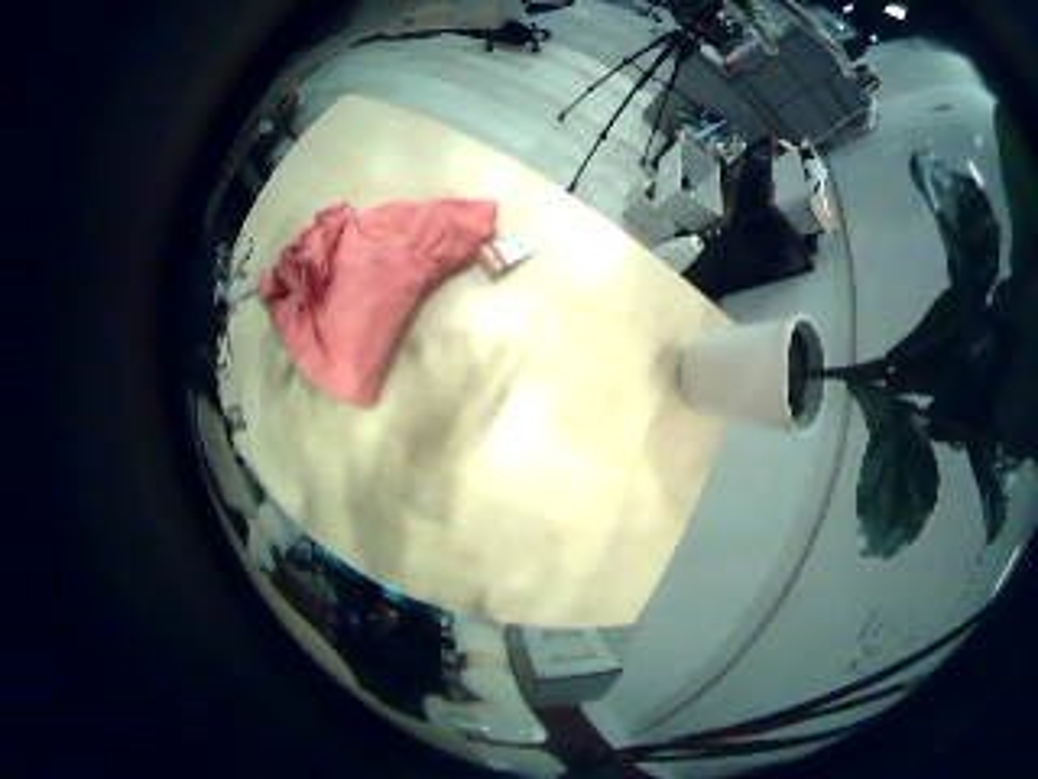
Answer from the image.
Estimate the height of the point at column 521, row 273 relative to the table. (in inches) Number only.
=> 0.0
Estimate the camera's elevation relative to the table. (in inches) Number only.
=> 14.1
